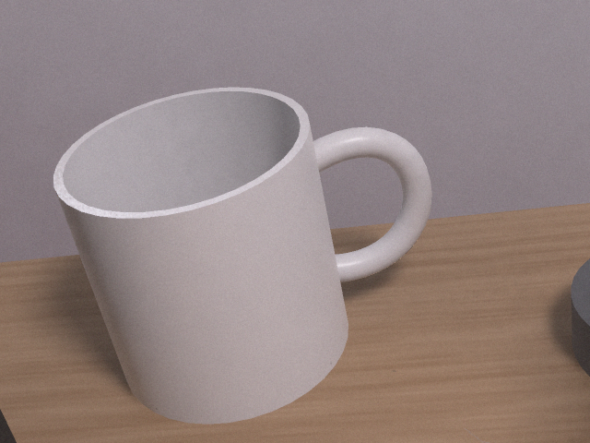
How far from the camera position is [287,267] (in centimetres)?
27.7

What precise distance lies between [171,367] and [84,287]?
10.5cm

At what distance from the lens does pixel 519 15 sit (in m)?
0.624

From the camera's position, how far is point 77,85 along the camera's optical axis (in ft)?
2.246

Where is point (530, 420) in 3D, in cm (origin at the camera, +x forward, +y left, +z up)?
(27.4, -7.0, -5.9)

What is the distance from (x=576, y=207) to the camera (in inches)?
14.22

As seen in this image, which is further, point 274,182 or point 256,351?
point 256,351

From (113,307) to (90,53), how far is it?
16.66 inches

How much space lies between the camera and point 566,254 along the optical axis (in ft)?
1.107

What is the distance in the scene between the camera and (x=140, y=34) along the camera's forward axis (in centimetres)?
65.7

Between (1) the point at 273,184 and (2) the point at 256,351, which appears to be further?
(2) the point at 256,351

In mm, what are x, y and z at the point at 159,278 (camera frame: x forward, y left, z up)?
(266, 39, -16)

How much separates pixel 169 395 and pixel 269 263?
0.059 metres

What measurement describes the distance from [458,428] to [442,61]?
1.360 feet

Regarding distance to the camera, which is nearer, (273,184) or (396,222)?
(273,184)

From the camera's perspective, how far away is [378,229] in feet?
1.226

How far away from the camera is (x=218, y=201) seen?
0.834 ft
